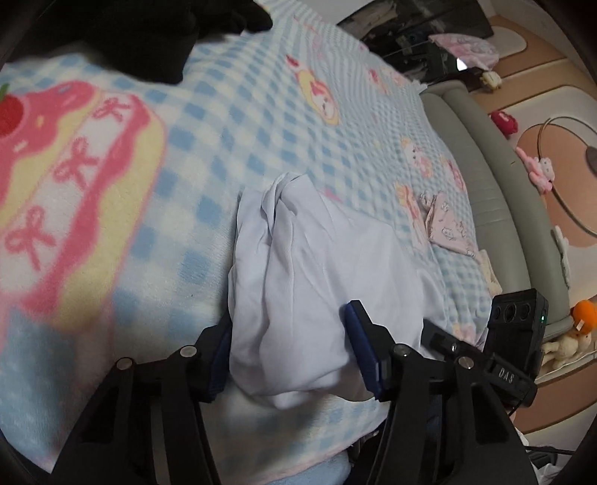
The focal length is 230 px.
What distance is the spot at pixel (253, 284) from the camera at? I need it in cm.
10.0 centimeters.
How far into the scene is the spot at pixel (334, 248), counting from the camera? I need it in cm.
11.8 centimeters.
So how far away from us is the spot at pixel (204, 205) in this picture? I need it in cm.
10.8 centimeters.
Which is nearer to us in this shot, the spot at pixel (236, 103) or the spot at pixel (287, 194)?
The spot at pixel (287, 194).
Estimate the extra distance from the camera to the spot at pixel (160, 71) compared with the spot at pixel (143, 325). I need it in cm.
3.2 centimeters.
Could you work out the distance between the spot at pixel (236, 103) and the spot at pixel (204, 205)? I need it in cm.
9.8 centimeters.
Measure how far the spot at pixel (334, 248) and the spot at pixel (253, 284) are from each other. I need it in cm.
4.6 centimeters.
Distance between the spot at pixel (287, 194) and the spot at pixel (160, 71) please
I need it in cm.
13.2 centimeters.
